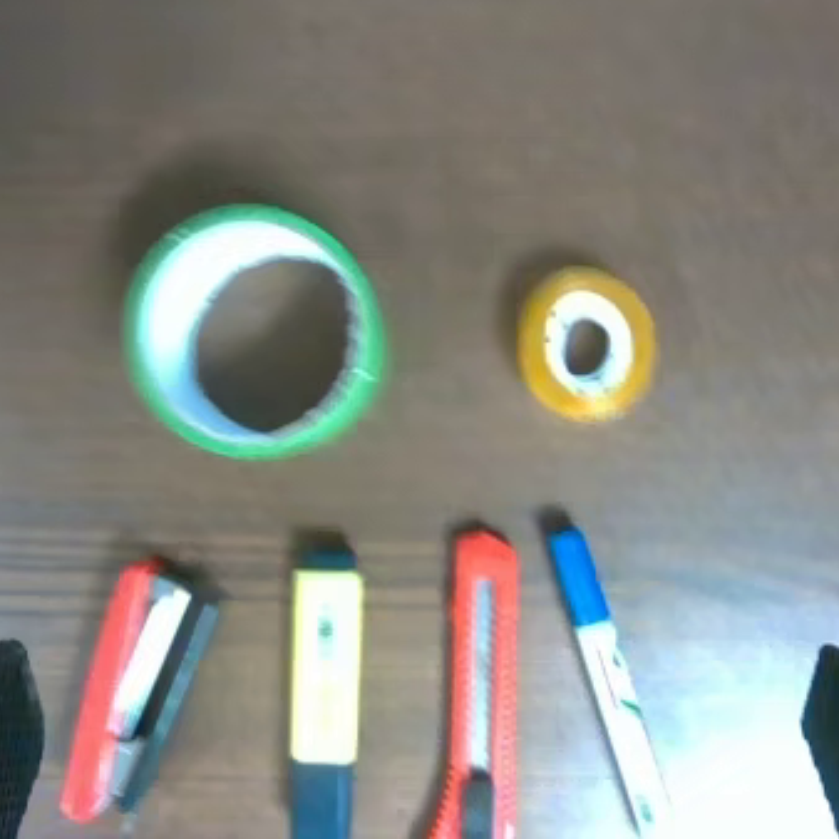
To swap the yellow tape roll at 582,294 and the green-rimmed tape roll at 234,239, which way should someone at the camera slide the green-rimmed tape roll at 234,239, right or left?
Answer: right
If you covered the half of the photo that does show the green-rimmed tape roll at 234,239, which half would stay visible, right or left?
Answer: right
